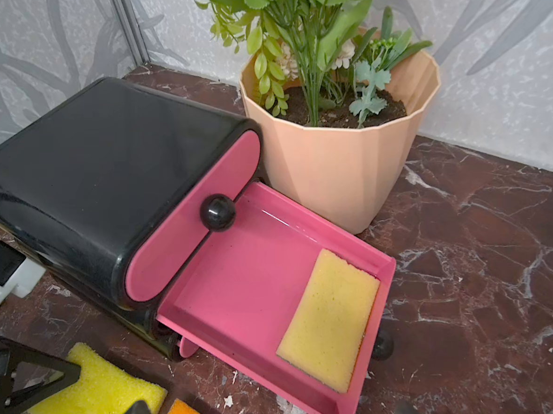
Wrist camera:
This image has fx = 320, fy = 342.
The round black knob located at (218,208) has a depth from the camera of 257 millimeters.
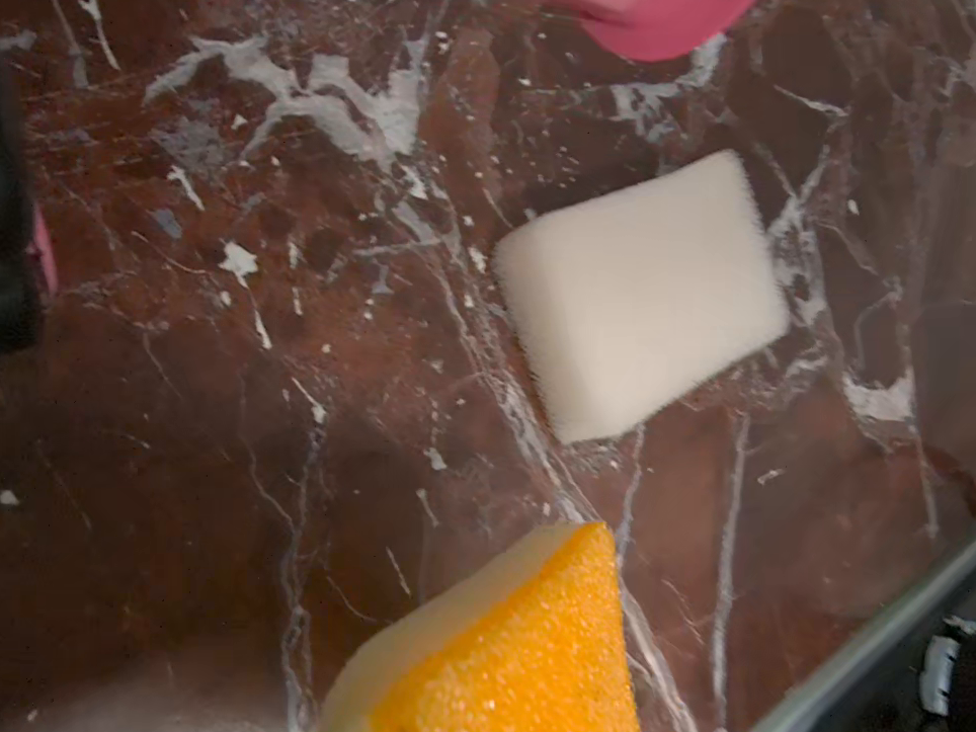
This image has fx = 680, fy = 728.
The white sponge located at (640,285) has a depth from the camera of 233 millimeters.
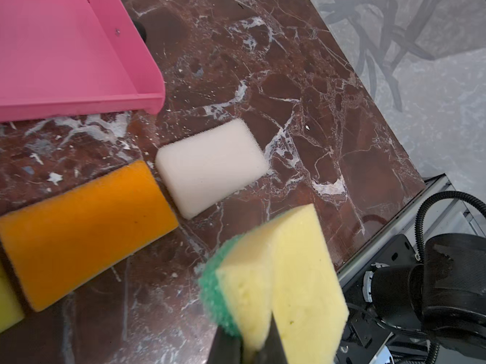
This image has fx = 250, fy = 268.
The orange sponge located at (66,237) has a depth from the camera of 193 millimeters.
